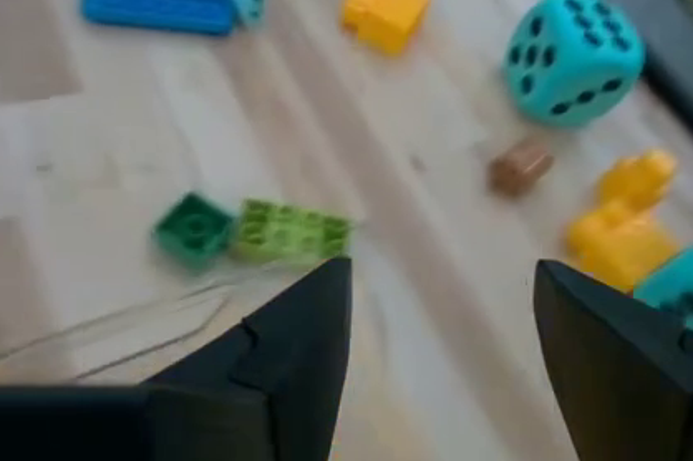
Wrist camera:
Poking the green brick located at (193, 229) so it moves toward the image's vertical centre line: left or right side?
Left
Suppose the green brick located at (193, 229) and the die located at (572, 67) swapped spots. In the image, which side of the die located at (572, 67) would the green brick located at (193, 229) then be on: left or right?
Right
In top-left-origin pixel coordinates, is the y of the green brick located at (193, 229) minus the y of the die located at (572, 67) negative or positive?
Positive
